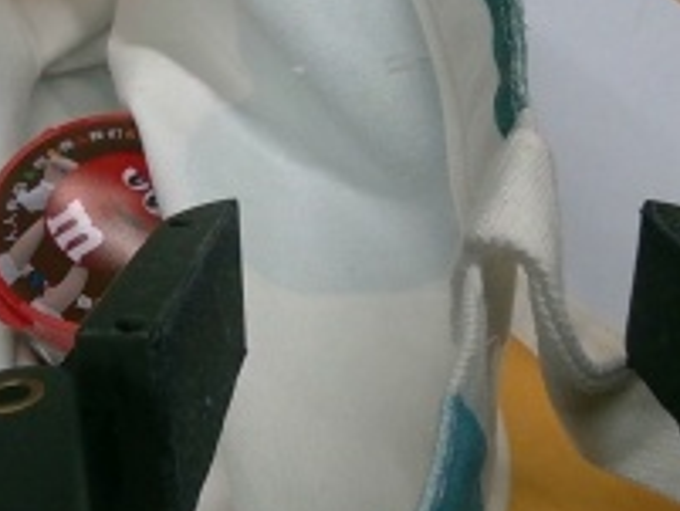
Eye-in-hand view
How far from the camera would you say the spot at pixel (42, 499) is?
0.055 m.
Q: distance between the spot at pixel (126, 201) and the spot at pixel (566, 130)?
0.204 m.
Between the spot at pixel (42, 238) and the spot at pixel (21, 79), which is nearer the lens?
The spot at pixel (42, 238).
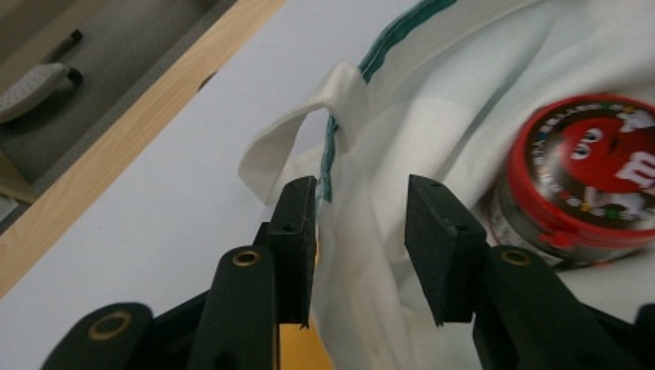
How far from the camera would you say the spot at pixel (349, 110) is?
0.136 m.
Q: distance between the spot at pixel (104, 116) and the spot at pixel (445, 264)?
1.607 m.
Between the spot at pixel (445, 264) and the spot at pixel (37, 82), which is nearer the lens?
The spot at pixel (445, 264).
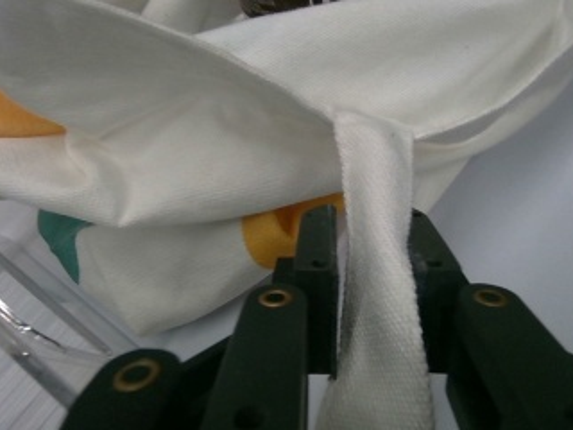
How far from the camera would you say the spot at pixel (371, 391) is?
0.069 m.
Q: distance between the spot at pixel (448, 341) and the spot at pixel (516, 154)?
0.119 m.
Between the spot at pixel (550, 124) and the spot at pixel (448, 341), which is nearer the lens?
The spot at pixel (448, 341).
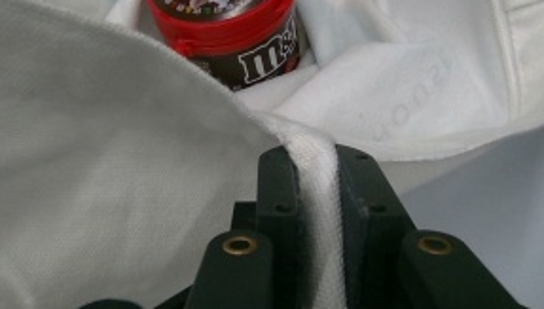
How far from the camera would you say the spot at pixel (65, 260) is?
0.109 m.
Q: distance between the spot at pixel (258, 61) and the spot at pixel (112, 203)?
0.103 m.
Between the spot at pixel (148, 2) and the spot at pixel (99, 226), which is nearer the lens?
The spot at pixel (99, 226).
